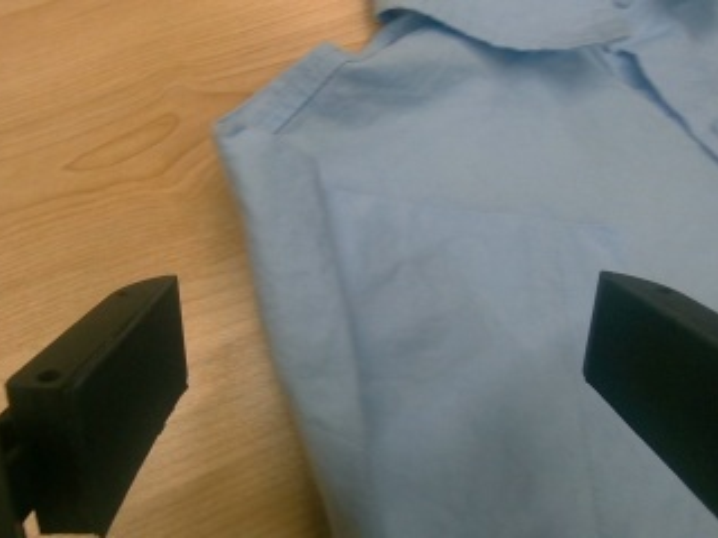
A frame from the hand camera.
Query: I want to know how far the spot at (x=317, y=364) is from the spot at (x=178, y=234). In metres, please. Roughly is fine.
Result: 0.06 metres
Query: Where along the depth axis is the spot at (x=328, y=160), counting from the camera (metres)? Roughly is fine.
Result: 0.15 metres
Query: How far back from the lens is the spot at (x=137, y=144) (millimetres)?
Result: 146 millimetres
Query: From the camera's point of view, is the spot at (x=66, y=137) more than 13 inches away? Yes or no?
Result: no
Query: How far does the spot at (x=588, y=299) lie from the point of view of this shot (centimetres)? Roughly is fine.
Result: 15 centimetres
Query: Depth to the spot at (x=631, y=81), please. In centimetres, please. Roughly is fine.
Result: 18 centimetres
